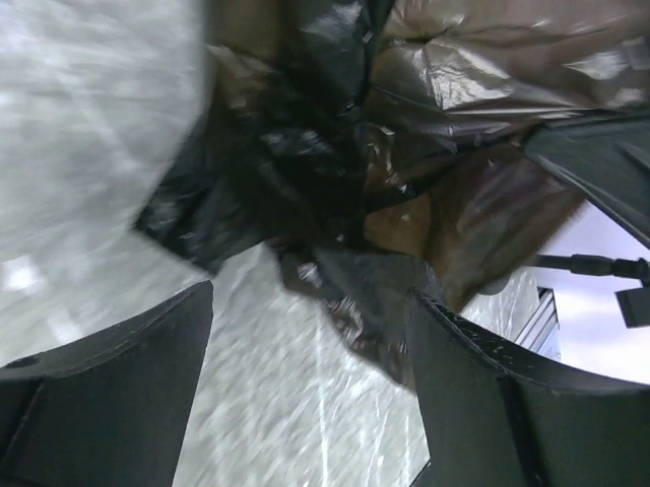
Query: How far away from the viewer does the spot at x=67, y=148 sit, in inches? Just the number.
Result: 9
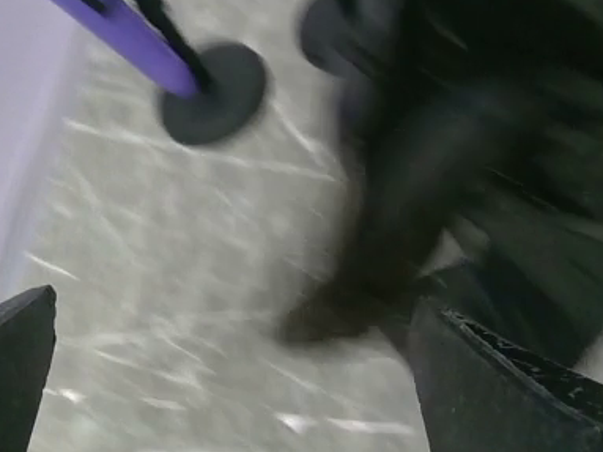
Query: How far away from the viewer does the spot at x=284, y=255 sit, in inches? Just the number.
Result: 20
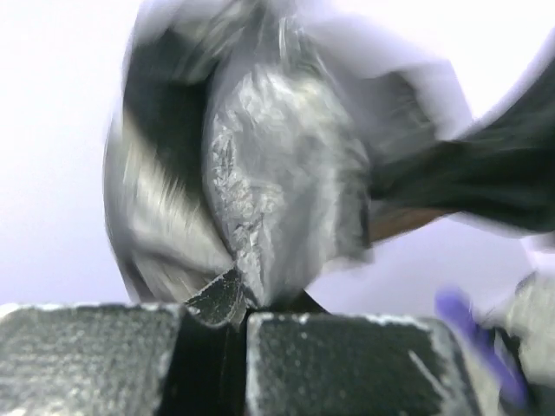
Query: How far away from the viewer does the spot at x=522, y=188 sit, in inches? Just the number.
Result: 7
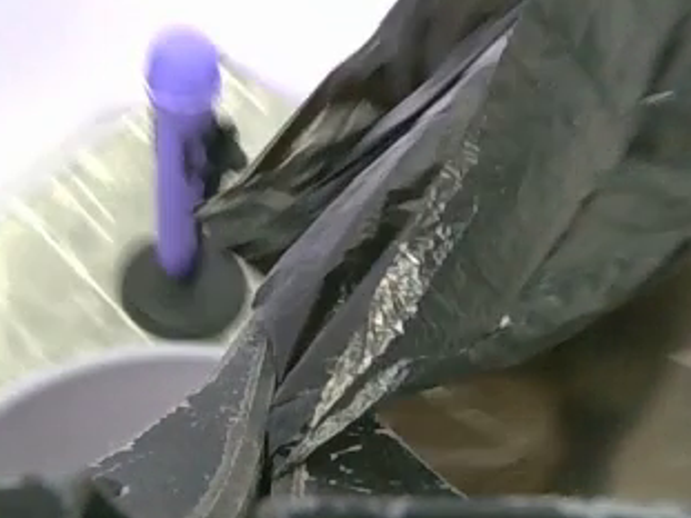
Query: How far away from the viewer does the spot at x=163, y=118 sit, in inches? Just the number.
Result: 22
